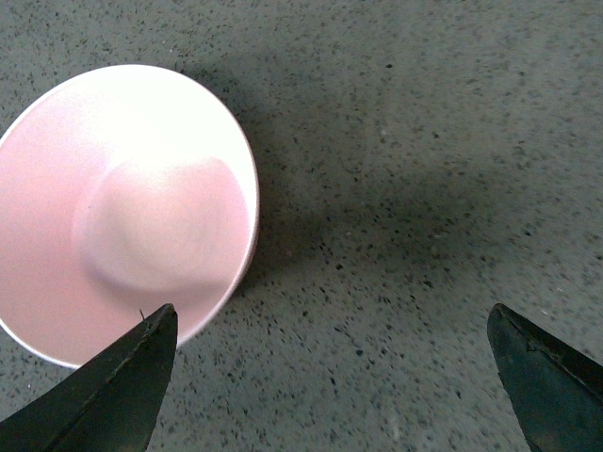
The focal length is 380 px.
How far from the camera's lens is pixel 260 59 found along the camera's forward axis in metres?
0.196

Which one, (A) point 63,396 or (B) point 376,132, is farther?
(B) point 376,132

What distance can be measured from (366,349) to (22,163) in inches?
6.78

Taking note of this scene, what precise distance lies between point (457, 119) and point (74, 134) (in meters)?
0.179

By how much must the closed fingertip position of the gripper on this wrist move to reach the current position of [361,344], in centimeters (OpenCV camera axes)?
(1.8, 2.7, 6.2)

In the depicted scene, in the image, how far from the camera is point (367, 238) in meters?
0.171

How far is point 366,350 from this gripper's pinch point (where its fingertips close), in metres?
0.071

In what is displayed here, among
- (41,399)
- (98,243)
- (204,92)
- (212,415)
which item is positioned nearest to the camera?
(41,399)

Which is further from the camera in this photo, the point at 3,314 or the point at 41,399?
the point at 3,314

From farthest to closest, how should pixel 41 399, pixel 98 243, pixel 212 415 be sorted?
pixel 98 243 > pixel 212 415 > pixel 41 399

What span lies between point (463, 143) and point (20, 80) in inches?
9.66

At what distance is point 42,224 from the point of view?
6.93 inches

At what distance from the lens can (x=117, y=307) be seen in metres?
0.177

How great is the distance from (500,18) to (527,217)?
0.333ft

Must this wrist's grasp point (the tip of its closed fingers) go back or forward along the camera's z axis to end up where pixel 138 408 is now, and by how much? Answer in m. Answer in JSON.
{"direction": "back", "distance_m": 0.020}

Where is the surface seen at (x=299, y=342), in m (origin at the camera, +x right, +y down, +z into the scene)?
(-0.001, 0.050, 0.167)

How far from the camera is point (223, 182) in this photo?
185mm

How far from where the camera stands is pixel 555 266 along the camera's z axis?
0.159 meters

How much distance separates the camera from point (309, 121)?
0.609 ft

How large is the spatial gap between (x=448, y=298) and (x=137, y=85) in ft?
0.533

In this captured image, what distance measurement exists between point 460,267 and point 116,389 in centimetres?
14.0

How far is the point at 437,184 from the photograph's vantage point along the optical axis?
17.1 centimetres

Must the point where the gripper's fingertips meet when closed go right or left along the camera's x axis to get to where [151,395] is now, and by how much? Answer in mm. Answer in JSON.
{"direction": "left", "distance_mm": 42}

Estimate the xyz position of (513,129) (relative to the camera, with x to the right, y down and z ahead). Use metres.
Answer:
(0.097, -0.047, 0.172)

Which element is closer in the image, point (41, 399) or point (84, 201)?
point (41, 399)

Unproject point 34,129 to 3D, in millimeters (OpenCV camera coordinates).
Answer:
(-117, -44, 162)

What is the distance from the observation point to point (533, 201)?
0.165 meters
